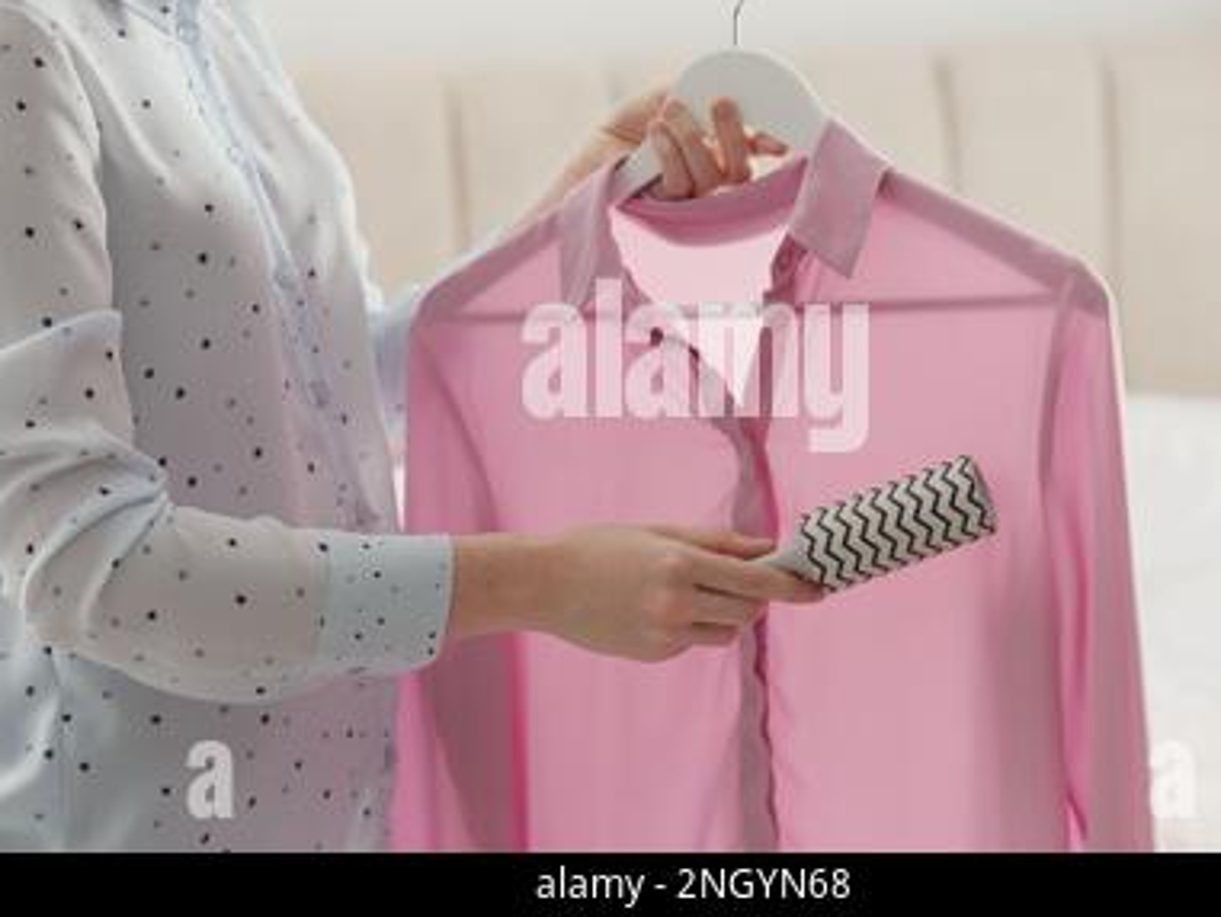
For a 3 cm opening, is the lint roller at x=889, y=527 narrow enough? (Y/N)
N
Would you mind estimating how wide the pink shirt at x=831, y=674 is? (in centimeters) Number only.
44.9
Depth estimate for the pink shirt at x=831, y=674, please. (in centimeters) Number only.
194.5
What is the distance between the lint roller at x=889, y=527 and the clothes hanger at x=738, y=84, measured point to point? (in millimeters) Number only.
308
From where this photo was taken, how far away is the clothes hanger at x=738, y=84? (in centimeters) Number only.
186.7
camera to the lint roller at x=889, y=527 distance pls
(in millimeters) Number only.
1723
